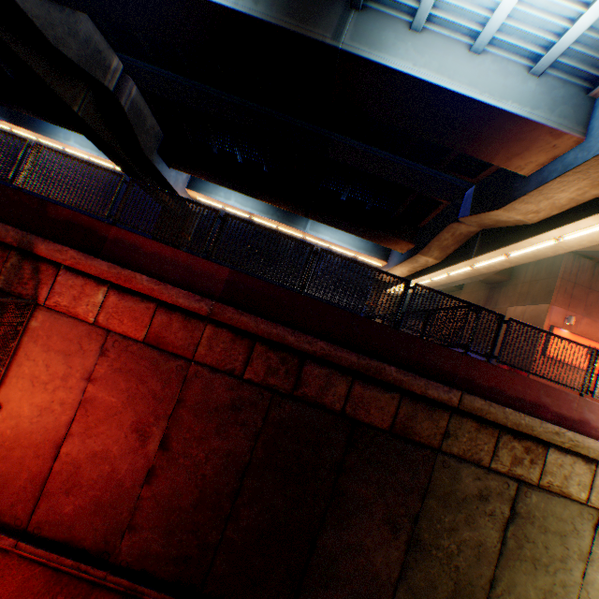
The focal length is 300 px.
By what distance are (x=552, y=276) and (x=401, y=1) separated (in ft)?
49.7

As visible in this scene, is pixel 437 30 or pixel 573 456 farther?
pixel 437 30

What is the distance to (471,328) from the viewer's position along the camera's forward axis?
292 inches

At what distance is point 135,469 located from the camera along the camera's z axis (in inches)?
262

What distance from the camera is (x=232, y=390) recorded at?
6.88 metres

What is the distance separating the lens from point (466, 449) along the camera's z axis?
6.91m

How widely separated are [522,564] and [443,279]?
49.0ft

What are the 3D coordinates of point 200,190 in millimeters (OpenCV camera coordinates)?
(-8144, -8993, 24703)

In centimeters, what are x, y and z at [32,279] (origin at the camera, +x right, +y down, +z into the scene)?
(-614, -46, 688)

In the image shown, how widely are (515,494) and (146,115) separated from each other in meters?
22.8

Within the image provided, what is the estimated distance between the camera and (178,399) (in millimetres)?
6828

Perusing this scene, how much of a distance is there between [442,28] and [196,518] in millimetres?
13930

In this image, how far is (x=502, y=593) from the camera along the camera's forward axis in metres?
6.71

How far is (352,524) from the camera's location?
22.1ft

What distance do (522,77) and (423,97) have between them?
263cm

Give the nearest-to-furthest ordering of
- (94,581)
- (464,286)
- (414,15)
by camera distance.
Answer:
1. (94,581)
2. (414,15)
3. (464,286)

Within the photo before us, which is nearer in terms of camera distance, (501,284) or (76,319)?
(76,319)

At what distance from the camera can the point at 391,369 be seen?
269 inches

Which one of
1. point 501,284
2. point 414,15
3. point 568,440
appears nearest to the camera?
point 568,440

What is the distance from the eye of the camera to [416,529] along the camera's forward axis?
6.77m

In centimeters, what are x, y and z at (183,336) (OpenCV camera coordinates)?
(-266, 85, 690)

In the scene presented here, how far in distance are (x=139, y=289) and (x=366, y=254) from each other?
806 inches

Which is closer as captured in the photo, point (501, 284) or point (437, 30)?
point (437, 30)
